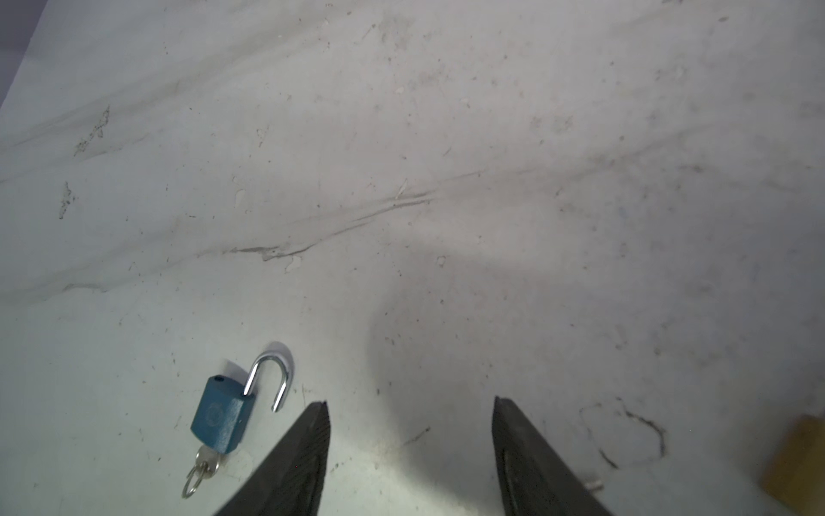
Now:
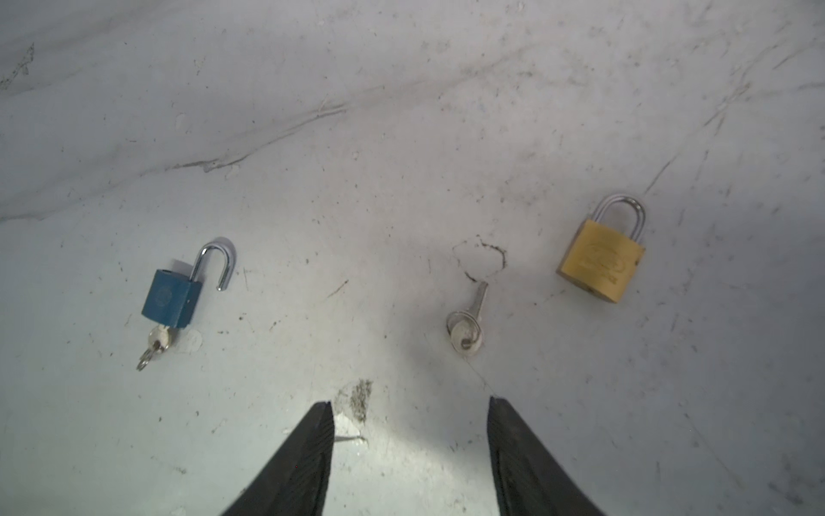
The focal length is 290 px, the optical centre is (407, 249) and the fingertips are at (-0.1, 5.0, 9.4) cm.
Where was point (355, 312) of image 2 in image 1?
[439, 473]
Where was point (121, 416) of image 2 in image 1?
out of view
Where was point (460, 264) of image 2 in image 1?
[592, 437]
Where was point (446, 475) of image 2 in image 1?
out of view
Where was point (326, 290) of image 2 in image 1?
[402, 436]
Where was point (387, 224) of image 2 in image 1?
[484, 360]
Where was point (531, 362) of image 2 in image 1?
out of view
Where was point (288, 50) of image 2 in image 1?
[361, 122]
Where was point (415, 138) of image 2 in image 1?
[523, 246]
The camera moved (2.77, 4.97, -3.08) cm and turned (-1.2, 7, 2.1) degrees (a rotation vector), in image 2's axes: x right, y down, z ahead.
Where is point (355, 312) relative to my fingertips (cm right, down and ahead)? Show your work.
Same point in image 1: (439, 473)
Lens distortion: small
Corrected for the turn = (439, 473) rotated by (1.2, -7, -2.1) degrees = (411, 461)
Disparity in y = 461 - 312 = 149 px
Pixels from centre = 461 - 249 = 212 px
Depth = (focal length × move down - pixels from centre × move ahead) / disparity = (290 × 4.97 - 212 × (-3.08)) / 149 = (1441.3 - (-652.96)) / 149 = 2094.26 / 149 = 14.1 cm
Right of the camera ≈ -2.5 cm
Down from the camera ≈ 2.8 cm
From the fingertips = (right, down, depth) - fingertips = (-2.5, 2.8, 14.1) - (-0.1, 5.0, 9.4) = (-2.4, -2.2, 4.7) cm
Between the fingers? no
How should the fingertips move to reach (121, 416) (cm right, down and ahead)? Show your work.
Same point in image 1: out of view, so can't triangulate
Depth by eye ≈ 16.4 cm
Right of the camera ≈ -16.2 cm
Down from the camera ≈ 8.9 cm
From the fingertips = (right, down, depth) - fingertips = (-16.2, 8.9, 16.4) - (-0.1, 5.0, 9.4) = (-16.1, 3.9, 7.0) cm
Between the fingers? no
